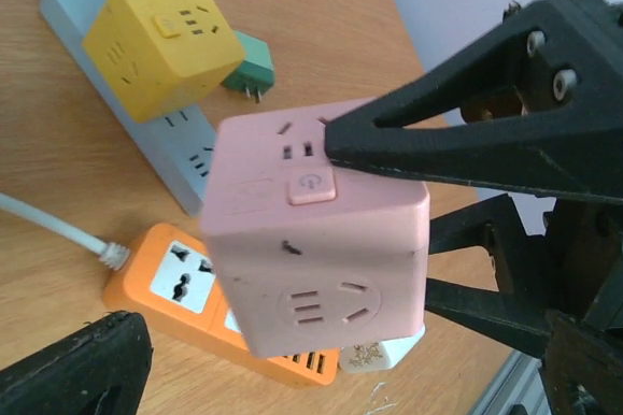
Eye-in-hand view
Sliding a ruler held flat across the picture from its bottom edge upward, which of the pink socket cube near x=316, y=245 or the green charger does the ruler reach first?
=> the pink socket cube
If y coordinates were measured upward from the bottom edge of the photo, which of the pink socket cube near x=316, y=245 or the green charger would have the smaller y?
=> the pink socket cube
